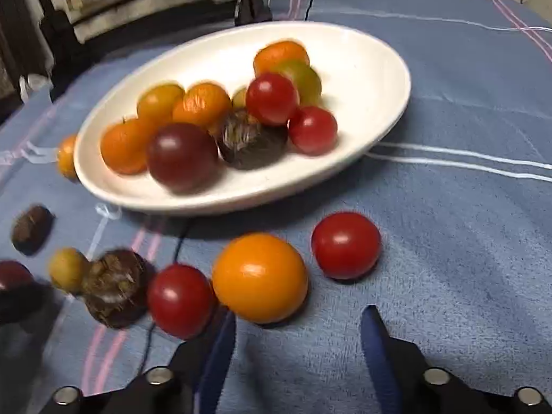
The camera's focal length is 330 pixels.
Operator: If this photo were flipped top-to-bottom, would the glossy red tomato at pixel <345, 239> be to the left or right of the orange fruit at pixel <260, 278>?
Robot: right
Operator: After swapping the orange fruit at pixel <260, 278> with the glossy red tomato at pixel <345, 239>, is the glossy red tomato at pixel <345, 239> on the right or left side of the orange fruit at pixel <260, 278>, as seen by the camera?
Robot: left
